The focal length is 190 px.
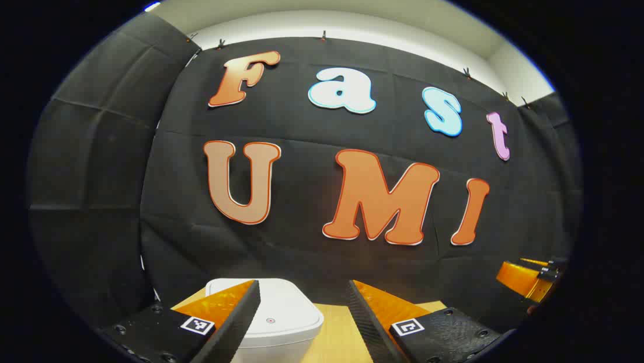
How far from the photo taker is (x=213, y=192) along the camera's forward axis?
62.8 cm

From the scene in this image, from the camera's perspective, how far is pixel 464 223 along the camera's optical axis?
59.9cm

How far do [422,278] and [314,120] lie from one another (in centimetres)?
84.6

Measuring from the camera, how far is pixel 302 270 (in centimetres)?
63.2

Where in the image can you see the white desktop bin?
(274, 324)

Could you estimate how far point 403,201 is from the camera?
611 mm

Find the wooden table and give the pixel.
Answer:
[338,354]

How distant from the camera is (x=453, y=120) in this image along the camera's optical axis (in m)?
0.60

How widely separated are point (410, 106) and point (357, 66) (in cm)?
29.0

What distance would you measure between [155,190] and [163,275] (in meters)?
0.50

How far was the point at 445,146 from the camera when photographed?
0.60 metres

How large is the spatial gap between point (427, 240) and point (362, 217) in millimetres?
296

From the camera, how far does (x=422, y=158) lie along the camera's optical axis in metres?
0.62

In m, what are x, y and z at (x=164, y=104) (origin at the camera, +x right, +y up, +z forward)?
(-0.739, 0.448, 0.587)

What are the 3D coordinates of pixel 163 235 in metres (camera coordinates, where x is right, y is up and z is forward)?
(-0.715, -0.265, 0.590)

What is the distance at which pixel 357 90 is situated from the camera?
2.106ft
